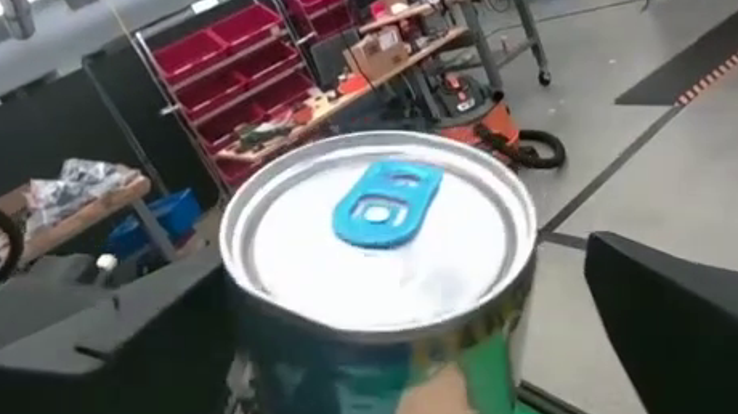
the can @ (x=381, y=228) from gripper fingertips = 0.024 meters
